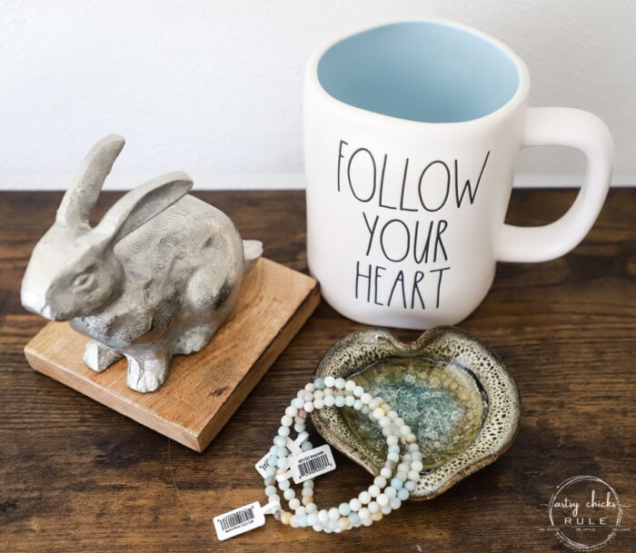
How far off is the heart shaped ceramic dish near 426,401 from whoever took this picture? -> Depth: 50.3 cm.
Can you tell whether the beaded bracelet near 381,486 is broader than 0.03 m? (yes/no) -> yes
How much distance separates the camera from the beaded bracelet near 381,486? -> Around 46.4 cm.
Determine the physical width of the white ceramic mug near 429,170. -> roughly 13.6 cm
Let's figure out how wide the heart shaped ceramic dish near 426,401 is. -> Close to 9.2 cm.
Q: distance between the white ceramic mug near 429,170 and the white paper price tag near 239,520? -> Close to 16.5 cm.
